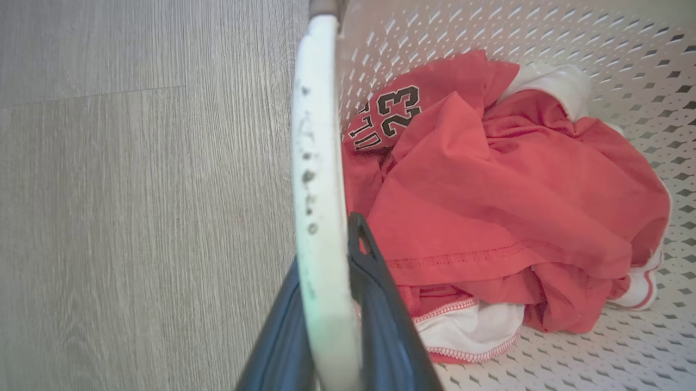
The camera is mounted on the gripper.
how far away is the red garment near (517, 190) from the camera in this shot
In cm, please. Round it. Approximately 14 cm.
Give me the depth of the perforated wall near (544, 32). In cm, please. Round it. It's roughly 17 cm from the lens.
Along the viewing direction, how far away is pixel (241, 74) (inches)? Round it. Its depth is about 11 in.
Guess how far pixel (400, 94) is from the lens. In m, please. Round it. I'd estimate 0.18 m.
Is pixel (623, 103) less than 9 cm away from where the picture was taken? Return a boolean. false
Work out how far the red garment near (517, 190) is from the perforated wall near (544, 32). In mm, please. Around 118 mm.
